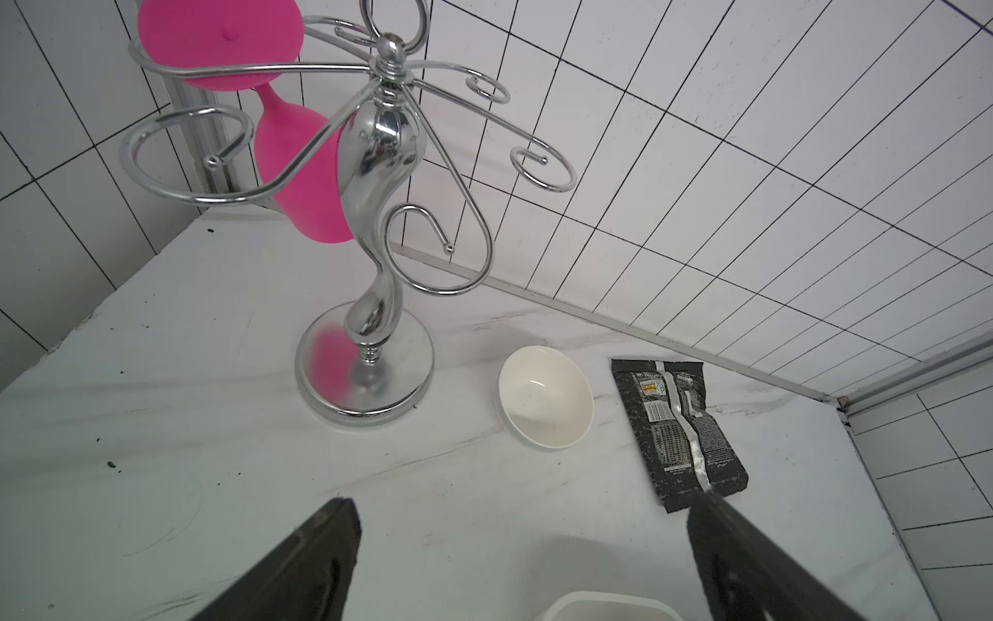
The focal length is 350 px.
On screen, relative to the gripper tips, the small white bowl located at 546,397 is higher.
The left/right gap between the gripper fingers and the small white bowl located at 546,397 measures 41 millimetres to the right.
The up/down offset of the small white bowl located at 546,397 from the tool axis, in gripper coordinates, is 205 millimetres down.
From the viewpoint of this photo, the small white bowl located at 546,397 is 447 millimetres away.
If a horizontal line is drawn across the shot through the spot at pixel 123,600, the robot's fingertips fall above it.
